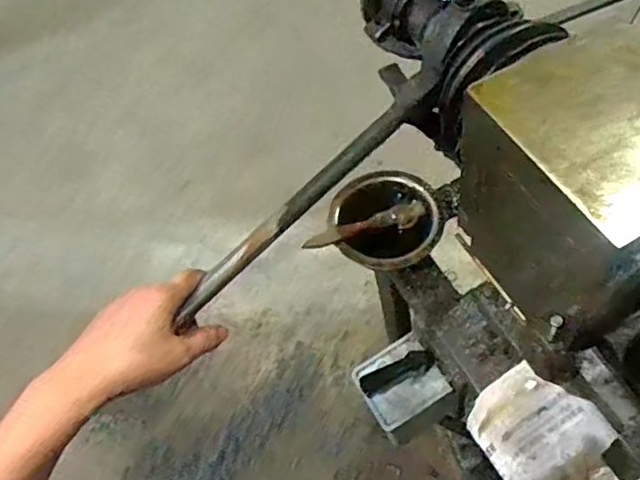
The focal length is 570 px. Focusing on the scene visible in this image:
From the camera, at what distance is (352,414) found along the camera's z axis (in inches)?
52.41

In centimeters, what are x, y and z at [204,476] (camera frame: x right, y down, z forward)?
(-24.6, 52.6, 131.8)

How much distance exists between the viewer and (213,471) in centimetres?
132.3

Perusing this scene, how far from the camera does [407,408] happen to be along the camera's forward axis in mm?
655

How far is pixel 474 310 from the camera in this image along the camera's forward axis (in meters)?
0.649

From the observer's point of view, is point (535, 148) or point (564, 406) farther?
point (564, 406)

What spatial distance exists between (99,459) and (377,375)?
955 mm

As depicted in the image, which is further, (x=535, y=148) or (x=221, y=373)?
(x=221, y=373)

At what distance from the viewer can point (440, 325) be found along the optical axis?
2.160 feet

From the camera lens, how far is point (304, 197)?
0.499m

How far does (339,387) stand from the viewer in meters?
1.362

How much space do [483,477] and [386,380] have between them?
411mm

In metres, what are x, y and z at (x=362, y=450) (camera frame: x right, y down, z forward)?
(0.100, 0.480, 1.292)

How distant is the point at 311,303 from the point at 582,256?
1.172 metres

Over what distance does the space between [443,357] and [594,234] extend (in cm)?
33.6

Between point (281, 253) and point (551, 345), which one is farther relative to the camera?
point (281, 253)

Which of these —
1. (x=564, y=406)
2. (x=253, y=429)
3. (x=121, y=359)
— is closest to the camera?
(x=121, y=359)

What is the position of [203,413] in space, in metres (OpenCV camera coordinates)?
(-0.269, 0.413, 1.421)

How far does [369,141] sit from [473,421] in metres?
0.335

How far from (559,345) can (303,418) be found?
0.977 metres

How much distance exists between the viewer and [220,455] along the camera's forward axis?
134.0 centimetres

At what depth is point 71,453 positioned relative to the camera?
1360mm

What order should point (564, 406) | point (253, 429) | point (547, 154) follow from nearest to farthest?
1. point (547, 154)
2. point (564, 406)
3. point (253, 429)
